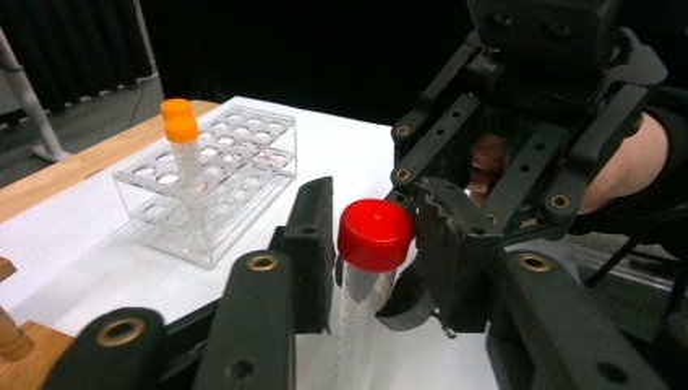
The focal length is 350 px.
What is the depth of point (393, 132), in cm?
15.8
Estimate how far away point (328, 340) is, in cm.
24.4
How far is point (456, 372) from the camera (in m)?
0.23
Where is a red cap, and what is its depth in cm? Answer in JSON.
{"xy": [375, 225], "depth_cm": 10.0}
